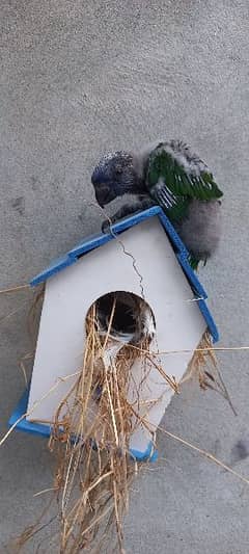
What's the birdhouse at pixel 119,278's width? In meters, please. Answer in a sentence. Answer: To fit around the birdhouse at pixel 119,278, the fingers should spread 0.132 m.
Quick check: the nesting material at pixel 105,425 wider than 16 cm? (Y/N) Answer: N.
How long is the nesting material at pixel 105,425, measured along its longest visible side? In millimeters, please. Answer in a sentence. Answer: Measured end to end, the nesting material at pixel 105,425 is approximately 201 mm.
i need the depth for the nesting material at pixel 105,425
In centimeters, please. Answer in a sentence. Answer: The camera is separated from the nesting material at pixel 105,425 by 84.9 cm.
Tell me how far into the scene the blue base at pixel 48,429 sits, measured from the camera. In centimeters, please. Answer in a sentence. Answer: The distance from the camera to the blue base at pixel 48,429 is 89.9 cm.
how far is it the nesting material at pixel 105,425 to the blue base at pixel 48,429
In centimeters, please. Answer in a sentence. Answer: The blue base at pixel 48,429 lies at a distance from the nesting material at pixel 105,425 of about 7.0 cm.
